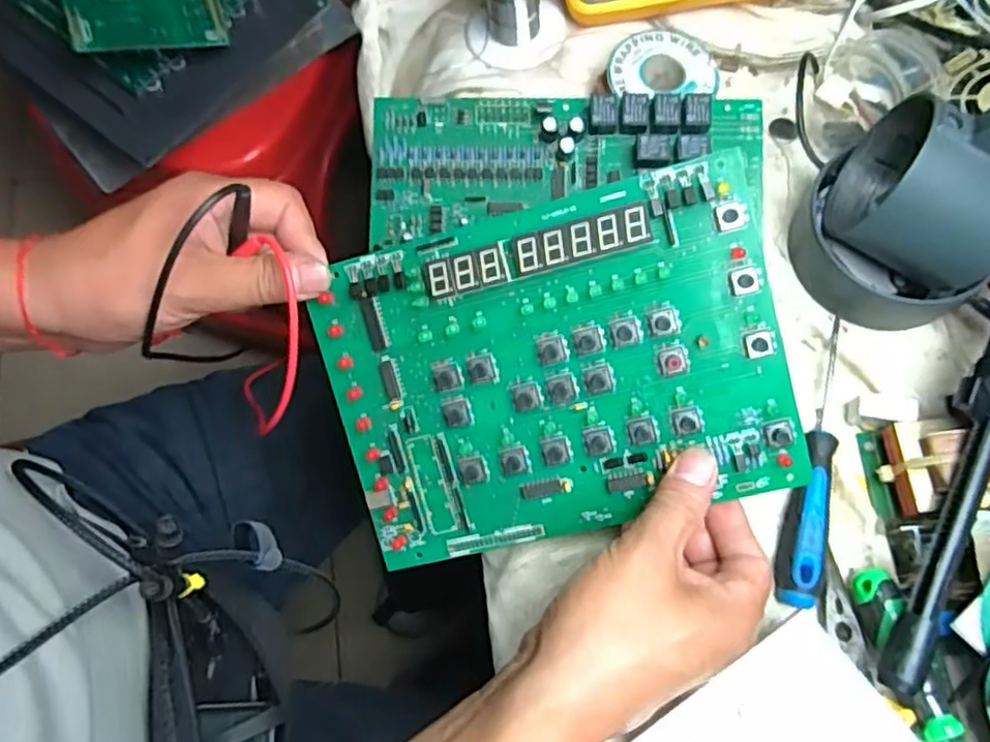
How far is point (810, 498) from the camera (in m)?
0.367
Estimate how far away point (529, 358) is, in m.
0.333
